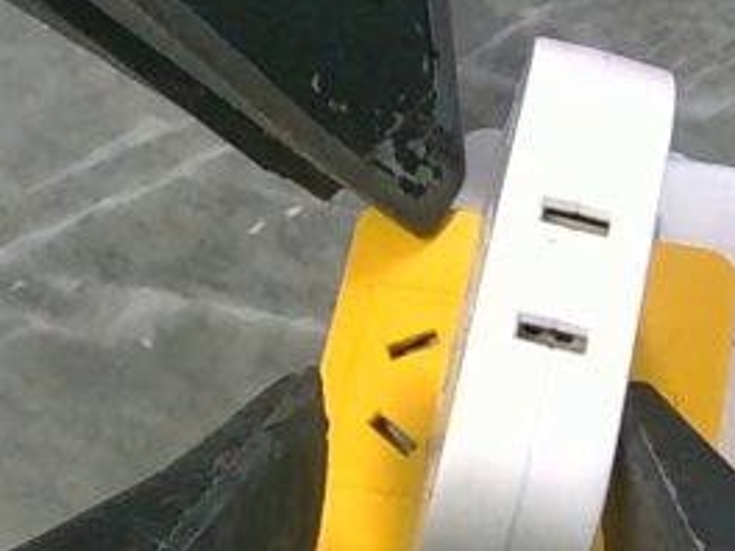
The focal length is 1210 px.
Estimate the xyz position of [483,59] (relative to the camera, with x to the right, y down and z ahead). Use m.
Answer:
(0.029, -0.052, 0.292)

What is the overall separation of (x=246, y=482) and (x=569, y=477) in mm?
40

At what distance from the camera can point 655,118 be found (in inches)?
5.35

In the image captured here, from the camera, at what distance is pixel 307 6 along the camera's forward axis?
0.17 meters

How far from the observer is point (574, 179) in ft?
0.45

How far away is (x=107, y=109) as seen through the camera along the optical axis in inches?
11.55

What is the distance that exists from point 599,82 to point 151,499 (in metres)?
0.07

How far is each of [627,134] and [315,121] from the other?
0.05m

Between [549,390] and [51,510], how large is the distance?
162 mm

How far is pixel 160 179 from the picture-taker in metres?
0.29

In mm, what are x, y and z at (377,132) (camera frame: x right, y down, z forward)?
(2, -21, 175)

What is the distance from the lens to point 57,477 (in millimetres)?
267

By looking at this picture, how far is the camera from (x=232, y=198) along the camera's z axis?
284 millimetres

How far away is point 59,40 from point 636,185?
0.20m

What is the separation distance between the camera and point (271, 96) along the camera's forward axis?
0.547 feet

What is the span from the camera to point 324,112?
0.557 feet

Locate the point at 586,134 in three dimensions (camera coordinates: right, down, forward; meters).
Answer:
(0.025, -0.016, 0.136)
